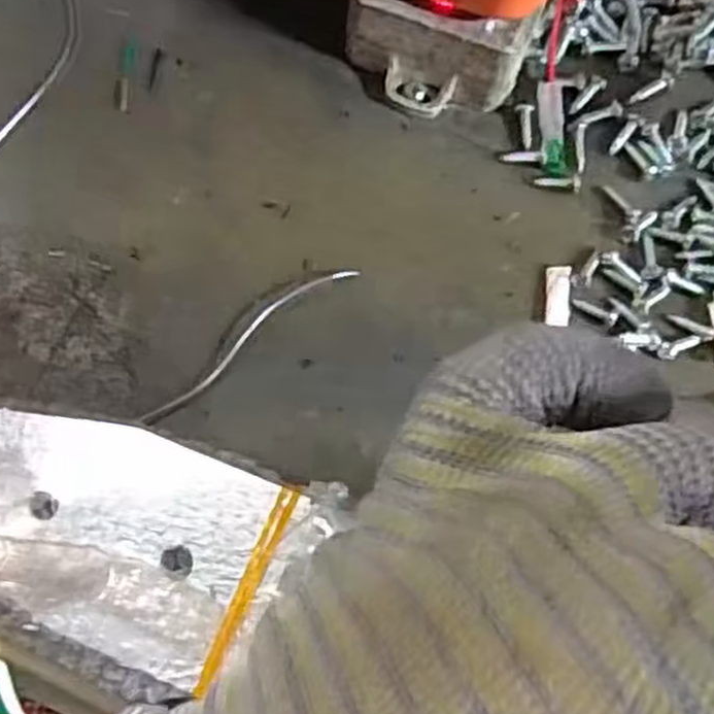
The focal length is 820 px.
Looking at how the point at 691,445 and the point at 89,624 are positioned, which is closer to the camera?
the point at 691,445

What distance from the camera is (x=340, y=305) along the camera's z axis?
0.258 metres

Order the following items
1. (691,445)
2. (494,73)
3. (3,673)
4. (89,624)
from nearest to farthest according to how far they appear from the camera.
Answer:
(691,445) → (89,624) → (3,673) → (494,73)

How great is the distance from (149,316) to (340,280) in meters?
0.060

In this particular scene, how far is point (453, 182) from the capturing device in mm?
271

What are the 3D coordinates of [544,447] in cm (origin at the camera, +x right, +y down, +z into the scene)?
(2.9, 1.5, 13.5)

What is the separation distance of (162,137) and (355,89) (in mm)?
64

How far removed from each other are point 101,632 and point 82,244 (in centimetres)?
12.1

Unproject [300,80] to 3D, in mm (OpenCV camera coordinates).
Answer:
(-20, -87, 275)

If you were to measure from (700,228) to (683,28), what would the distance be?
0.065 m

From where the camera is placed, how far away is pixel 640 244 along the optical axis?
26.9cm

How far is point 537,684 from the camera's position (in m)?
0.094

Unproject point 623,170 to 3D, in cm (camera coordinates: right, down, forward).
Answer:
(8.0, -5.6, 27.5)

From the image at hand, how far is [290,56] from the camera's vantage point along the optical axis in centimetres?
27.7

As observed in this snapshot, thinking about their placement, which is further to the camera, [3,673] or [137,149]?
[137,149]

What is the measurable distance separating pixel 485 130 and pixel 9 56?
6.23 inches

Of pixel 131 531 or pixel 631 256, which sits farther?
pixel 631 256

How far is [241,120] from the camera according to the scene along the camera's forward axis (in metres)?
0.272

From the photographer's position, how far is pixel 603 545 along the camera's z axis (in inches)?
4.53

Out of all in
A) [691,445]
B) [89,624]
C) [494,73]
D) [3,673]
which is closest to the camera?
[691,445]

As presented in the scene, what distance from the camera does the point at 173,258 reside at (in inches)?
10.11

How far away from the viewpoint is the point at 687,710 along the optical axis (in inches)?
3.59
